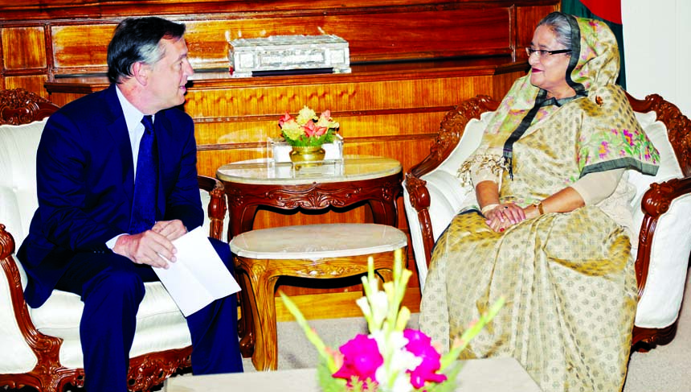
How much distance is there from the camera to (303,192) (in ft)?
11.5

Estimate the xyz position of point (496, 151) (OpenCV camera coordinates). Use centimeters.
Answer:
(62, -18, 344)

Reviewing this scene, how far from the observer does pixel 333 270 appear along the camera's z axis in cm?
323

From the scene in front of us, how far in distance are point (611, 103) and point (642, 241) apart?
537mm

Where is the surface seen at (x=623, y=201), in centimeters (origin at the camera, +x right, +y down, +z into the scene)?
(108, 2, 329)

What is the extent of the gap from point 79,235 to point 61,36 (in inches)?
71.3

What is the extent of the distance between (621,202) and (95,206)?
197cm

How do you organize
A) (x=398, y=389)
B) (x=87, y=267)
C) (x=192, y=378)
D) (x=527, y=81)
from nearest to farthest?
(x=398, y=389) → (x=192, y=378) → (x=87, y=267) → (x=527, y=81)

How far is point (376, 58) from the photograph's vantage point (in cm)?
444

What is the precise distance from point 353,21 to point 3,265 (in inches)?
92.3

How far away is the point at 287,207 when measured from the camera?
351 centimetres

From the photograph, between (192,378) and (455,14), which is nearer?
(192,378)

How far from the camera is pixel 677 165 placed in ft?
11.6

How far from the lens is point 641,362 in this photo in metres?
3.56

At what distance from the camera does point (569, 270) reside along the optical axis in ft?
9.47

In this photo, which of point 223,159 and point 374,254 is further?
point 223,159

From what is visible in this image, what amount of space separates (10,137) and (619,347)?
7.90 feet

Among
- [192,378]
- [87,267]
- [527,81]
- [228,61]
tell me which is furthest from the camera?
[228,61]

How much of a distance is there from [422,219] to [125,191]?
3.82ft

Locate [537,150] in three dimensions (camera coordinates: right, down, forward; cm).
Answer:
(75, -18, 331)

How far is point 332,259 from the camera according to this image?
3213 millimetres

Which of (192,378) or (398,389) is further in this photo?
(192,378)

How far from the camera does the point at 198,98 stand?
13.1 feet
